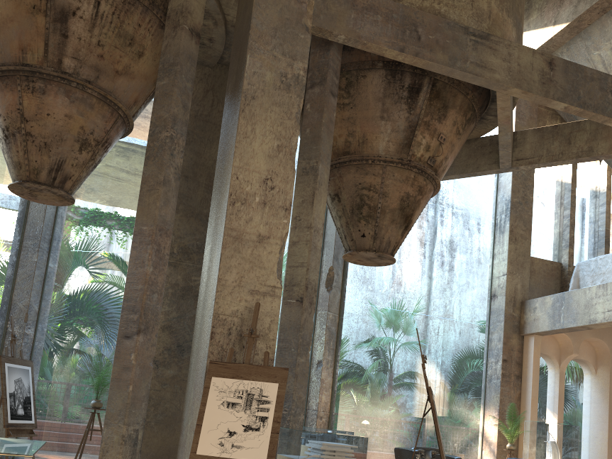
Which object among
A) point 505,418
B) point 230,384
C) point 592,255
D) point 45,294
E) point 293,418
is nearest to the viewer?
point 230,384

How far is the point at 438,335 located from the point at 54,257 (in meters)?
32.8

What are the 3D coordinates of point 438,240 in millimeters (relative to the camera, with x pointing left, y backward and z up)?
(-11872, -56251, -1058)

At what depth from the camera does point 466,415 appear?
4811 centimetres

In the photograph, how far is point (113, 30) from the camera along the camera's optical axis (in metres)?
8.04

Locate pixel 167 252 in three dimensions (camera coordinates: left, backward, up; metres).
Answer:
(1.60, -7.23, -0.27)

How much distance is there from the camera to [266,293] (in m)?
5.82

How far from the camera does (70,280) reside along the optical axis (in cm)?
5391

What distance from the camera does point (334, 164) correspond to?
9.43 metres

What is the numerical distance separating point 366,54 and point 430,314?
4579 centimetres

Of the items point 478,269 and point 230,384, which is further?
point 478,269

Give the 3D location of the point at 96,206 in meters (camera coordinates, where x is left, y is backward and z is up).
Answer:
(18.41, -55.66, 1.99)

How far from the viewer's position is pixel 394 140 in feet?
29.8

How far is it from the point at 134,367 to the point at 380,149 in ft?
15.3

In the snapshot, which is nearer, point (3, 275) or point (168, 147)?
point (168, 147)

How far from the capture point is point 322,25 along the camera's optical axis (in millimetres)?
7800

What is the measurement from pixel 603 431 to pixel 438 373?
40.6 meters

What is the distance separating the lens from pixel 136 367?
6633 mm

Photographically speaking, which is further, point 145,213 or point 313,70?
point 313,70

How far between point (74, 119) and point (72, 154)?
429 millimetres

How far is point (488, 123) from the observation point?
35.5 feet

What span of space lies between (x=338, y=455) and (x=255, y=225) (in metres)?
25.6

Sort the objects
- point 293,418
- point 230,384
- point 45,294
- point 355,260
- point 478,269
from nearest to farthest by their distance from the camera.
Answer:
1. point 230,384
2. point 293,418
3. point 355,260
4. point 45,294
5. point 478,269
